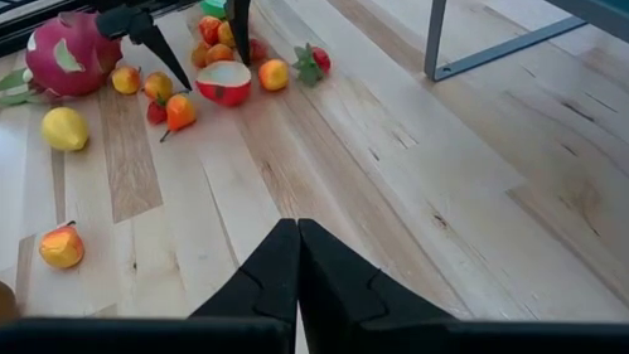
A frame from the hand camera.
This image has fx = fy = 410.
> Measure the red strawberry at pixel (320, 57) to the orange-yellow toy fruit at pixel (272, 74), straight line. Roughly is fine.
approx. 5 centimetres
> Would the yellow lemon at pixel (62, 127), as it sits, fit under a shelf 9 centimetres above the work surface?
yes
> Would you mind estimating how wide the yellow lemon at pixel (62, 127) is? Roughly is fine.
approx. 4 centimetres
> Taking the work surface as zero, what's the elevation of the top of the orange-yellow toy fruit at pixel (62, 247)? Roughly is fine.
approx. 3 centimetres
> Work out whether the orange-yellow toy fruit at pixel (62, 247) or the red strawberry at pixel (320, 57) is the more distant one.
the red strawberry
